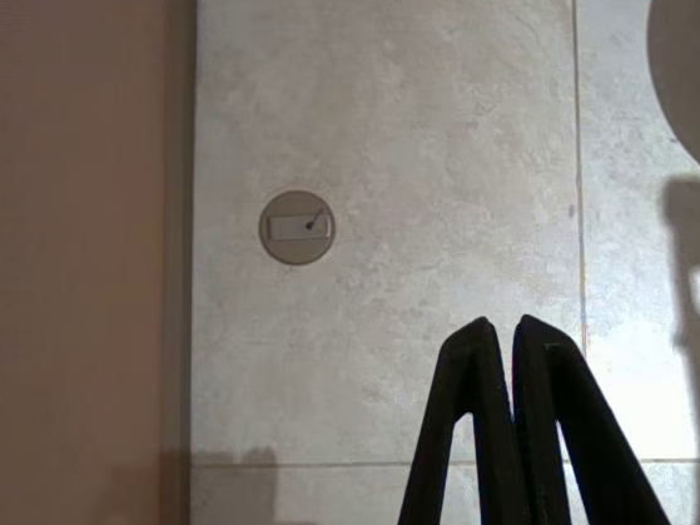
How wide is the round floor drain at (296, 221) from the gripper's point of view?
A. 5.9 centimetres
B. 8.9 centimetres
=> A
